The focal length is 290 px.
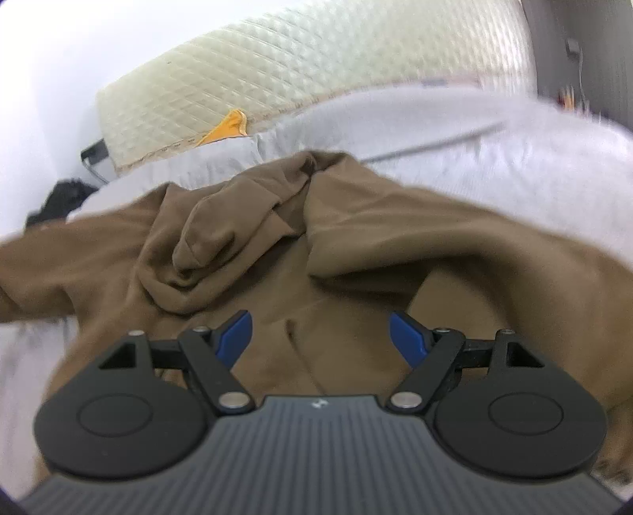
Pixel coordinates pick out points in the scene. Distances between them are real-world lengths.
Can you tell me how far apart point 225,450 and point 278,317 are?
236mm

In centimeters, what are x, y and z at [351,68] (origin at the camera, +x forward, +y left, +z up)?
(84.8, -9.7, 57.9)

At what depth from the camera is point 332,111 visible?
2.157ft

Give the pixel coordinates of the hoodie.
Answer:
(356, 245)

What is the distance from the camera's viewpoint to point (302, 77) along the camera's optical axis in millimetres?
855

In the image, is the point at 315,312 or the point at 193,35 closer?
the point at 315,312

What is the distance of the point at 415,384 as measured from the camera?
0.064 m

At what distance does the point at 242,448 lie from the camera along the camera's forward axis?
0.143 ft

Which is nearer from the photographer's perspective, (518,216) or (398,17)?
(518,216)

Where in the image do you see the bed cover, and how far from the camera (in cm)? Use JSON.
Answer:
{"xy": [474, 138], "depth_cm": 62.4}

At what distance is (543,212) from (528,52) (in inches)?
39.91

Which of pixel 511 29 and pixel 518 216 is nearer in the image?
pixel 518 216

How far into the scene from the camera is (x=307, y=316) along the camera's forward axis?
0.259 metres

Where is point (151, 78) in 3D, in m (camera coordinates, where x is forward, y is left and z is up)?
(0.802, 0.607, 0.594)

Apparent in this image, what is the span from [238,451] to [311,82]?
0.998 meters

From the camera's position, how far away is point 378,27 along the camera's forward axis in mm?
782

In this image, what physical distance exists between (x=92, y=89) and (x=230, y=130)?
756 mm

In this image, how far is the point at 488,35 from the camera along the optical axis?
77.3 cm

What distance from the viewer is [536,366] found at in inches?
2.54
